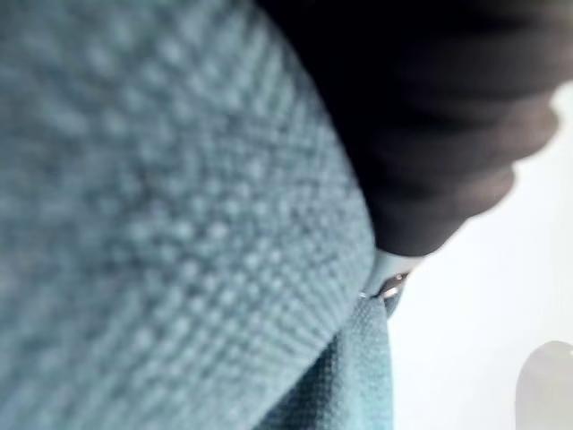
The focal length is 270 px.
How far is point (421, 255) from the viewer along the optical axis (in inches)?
3.37

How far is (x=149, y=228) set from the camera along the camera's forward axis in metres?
0.041

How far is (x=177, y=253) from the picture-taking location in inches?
1.60

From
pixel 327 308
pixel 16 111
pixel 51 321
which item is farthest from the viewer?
pixel 327 308

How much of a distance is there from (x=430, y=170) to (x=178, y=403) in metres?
0.081

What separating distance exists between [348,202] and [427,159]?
0.021 meters

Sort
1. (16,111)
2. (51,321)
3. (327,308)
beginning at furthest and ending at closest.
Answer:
(327,308)
(51,321)
(16,111)

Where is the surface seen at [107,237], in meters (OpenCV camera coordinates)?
(-0.041, 0.003, 0.060)

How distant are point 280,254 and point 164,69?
2.09 inches

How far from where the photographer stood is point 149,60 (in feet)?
0.127

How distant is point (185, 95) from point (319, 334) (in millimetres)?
61

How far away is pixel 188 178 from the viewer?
4.2 cm

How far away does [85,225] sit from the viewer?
58mm

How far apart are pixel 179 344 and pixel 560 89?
0.089m

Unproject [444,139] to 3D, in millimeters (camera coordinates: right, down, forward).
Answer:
(32, -18, 58)

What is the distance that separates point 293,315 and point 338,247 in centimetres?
2.7

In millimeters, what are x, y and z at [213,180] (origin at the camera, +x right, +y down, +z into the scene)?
(-13, -7, 44)

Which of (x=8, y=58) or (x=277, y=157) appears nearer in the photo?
(x=8, y=58)

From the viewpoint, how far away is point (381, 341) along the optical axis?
0.320 feet

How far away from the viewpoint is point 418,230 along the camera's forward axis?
0.077 meters

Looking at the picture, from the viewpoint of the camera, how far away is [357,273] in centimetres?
8.0

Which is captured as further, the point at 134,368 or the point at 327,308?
the point at 327,308
